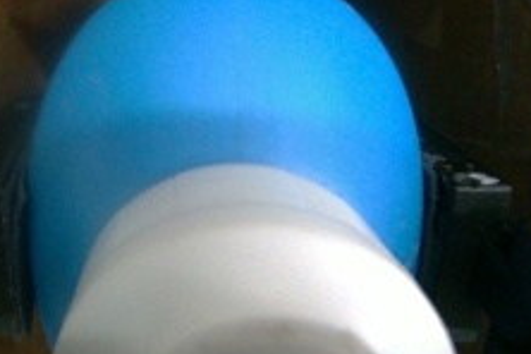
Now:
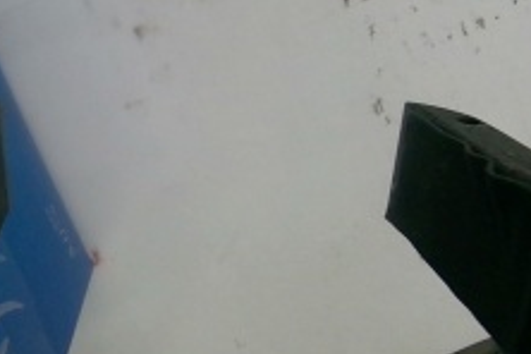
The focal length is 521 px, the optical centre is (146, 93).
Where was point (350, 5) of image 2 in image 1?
out of view
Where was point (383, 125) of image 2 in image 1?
out of view
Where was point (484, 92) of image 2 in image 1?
out of view
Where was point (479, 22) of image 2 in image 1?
out of view
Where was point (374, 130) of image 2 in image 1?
out of view
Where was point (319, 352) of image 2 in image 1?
out of view
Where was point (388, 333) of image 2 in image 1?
out of view
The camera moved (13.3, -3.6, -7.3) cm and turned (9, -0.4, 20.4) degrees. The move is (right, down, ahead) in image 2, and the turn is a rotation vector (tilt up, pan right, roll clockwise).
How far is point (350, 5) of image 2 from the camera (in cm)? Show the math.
In image 1: out of view, so can't triangulate
Estimated depth: about 29.3 cm
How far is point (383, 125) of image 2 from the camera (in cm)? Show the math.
In image 1: out of view, so can't triangulate
Estimated depth: about 30.0 cm
